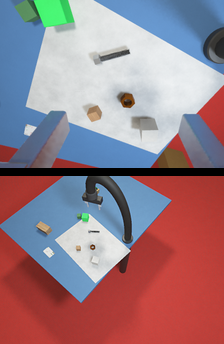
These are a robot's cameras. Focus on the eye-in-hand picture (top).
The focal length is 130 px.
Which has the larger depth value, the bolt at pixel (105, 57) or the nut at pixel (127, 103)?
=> The nut
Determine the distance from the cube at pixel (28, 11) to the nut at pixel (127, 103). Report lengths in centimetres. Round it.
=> 33 cm
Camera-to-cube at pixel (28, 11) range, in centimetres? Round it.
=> 28 cm
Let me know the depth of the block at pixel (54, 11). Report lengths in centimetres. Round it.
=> 26 cm
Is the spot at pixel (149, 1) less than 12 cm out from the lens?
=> Nope
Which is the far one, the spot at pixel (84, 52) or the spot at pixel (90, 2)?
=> The spot at pixel (84, 52)
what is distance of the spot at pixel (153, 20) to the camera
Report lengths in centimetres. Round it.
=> 30 cm
